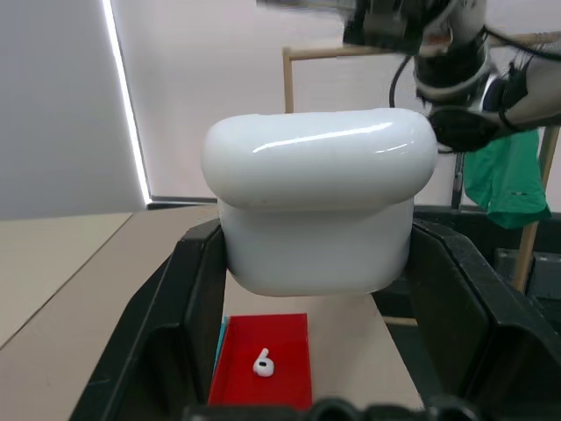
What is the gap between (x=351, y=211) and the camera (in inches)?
3.27

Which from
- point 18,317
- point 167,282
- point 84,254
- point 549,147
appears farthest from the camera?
point 549,147

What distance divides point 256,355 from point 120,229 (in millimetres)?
476

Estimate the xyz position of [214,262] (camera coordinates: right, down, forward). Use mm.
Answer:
(-17, 13, 85)

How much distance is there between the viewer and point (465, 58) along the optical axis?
0.28 meters

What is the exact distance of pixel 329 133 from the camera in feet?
0.24

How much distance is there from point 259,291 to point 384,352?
0.27m

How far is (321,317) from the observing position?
368mm

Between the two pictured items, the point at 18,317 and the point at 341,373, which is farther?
the point at 18,317

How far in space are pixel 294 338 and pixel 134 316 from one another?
0.29m

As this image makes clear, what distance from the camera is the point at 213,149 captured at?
0.08m

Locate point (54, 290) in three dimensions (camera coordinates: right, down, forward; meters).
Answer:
(-0.318, 0.111, 0.472)

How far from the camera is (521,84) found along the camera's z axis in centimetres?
29.7

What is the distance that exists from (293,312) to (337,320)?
50 millimetres

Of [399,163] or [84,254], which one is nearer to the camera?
[399,163]

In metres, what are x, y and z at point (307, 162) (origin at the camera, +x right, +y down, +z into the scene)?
(0.005, -0.010, 0.072)

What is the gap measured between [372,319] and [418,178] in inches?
12.44

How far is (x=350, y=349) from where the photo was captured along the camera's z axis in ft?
1.06

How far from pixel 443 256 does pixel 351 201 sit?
0.92 inches

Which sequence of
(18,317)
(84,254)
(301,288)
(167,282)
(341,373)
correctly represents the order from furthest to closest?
(84,254) > (18,317) > (341,373) > (301,288) > (167,282)

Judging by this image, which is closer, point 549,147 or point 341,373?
point 341,373

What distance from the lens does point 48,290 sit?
473 mm

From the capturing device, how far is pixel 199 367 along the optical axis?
0.07 m
